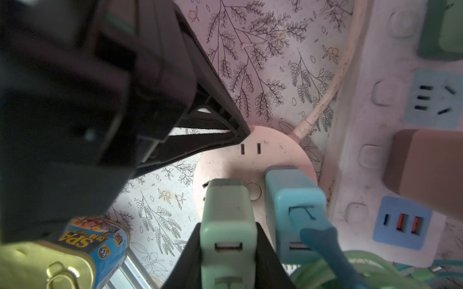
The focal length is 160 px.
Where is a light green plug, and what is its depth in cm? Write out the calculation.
Location: (229, 229)
Opposite edges: (200, 233), (257, 233)
Size in pixels = 257 - 200 = 57 px
Real size ~ 2.5 cm
Distance = focal length * real size / size in pixels = 160 * 2.5 / 57 = 7.0 cm
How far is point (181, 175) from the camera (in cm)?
16.7
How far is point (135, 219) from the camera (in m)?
0.179
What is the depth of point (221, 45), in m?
0.150
